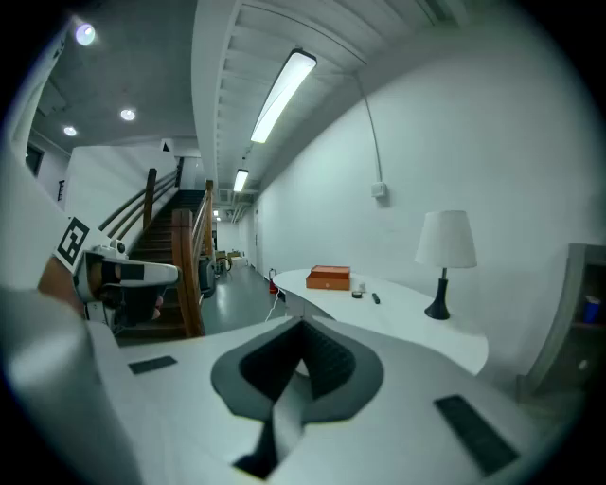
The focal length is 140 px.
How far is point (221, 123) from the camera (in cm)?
146.3
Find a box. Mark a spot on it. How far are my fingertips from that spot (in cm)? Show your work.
Where the fingertips would meet: at (295, 311), depth ≈ 10.7 cm
Box: at (331, 280), depth ≈ 74.2 cm
Forward = object depth − fingertip depth = 74.2 − 10.7 = 63.5 cm
Right of the fingertips ≈ 15.3 cm
Down from the fingertips ≈ 14.1 cm
Straight-line distance = √(forward² + right² + down²) = √(63.5² + 15.3² + 14.1²) = 66.8 cm
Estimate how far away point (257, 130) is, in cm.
131.2
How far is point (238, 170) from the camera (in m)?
2.366
